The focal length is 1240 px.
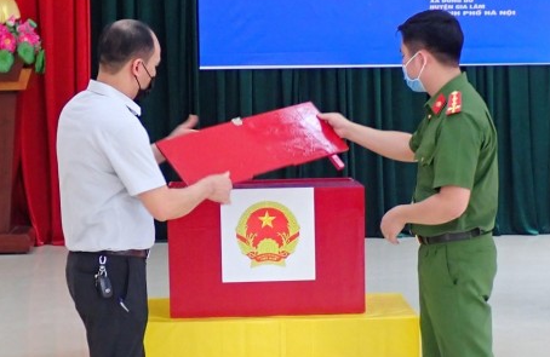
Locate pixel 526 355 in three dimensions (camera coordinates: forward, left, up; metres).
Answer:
(3.63, -0.74, -0.52)

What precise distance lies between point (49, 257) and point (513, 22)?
2712 millimetres

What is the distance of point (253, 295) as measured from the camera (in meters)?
3.47

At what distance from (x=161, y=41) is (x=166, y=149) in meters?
3.48

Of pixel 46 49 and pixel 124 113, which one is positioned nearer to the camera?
pixel 124 113

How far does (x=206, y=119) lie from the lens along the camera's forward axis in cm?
676

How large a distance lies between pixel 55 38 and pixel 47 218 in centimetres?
96

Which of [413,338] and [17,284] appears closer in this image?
[413,338]

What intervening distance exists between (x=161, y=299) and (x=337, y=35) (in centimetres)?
312

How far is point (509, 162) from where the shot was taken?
22.5 ft

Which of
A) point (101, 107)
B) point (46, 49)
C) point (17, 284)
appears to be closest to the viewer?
point (101, 107)

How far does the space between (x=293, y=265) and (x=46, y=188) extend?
342 cm

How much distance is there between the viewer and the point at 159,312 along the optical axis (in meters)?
3.56

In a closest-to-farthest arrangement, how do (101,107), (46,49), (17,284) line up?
(101,107) < (17,284) < (46,49)

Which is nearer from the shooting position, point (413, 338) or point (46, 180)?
point (413, 338)

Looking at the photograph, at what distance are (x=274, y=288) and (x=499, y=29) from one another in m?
3.52

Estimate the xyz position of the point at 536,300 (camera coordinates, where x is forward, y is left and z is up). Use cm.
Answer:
(461, -97, -46)

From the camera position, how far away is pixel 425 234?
3.06 m

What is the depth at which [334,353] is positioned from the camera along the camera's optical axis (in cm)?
346

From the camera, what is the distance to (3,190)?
6178mm

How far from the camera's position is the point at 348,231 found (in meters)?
3.45

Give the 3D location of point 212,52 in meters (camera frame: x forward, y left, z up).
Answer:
(6.56, 0.33, 0.66)

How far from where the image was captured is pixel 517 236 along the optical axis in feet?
21.9
